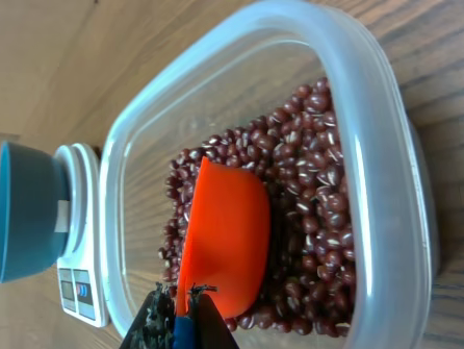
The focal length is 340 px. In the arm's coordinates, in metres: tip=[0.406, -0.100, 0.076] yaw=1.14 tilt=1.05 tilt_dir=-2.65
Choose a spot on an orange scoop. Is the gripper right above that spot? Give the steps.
Orange scoop: at (226, 248)
Going straight down, the gripper lands at: (300, 291)
Offset right in the image ≈ -0.009 m
Offset up in the image ≈ 0.016 m
Image right, in the arm's axes = (cos(yaw), sin(yaw)) = (cos(1.14), sin(1.14)) = (0.418, 0.909)
Image up, in the arm's axes = (-sin(yaw), cos(yaw)) = (-0.909, 0.418)
Move = offset right * image right + offset up * image up = -0.009 * (0.418, 0.909) + 0.016 * (-0.909, 0.418) = (-0.018, -0.001) m
New position = tip + move = (0.406, -0.100) + (-0.018, -0.001) = (0.388, -0.101) m
Length of the move = sqrt((-0.018)^2 + (-0.001)^2) = 0.018 m
Lined up (within 0.02 m)? 0.018 < 0.02, so yes
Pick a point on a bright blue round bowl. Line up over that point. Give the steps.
Bright blue round bowl: at (31, 189)
Going straight down, the gripper lands at: (300, 291)
Offset right in the image ≈ -0.294 m
Offset up in the image ≈ 0.061 m
Image right, in the arm's axes = (cos(yaw), sin(yaw)) = (cos(1.14), sin(1.14)) = (0.418, 0.909)
Image up, in the arm's axes = (-sin(yaw), cos(yaw)) = (-0.909, 0.418)
Move = offset right * image right + offset up * image up = -0.294 * (0.418, 0.909) + 0.061 * (-0.909, 0.418) = (-0.178, -0.242) m
New position = tip + move = (0.406, -0.100) + (-0.178, -0.242) = (0.228, -0.342) m
Length of the move = sqrt((-0.178)^2 + (-0.242)^2) = 0.300 m
Lined up already (within 0.02 m)? 0.300 >= 0.02, so no
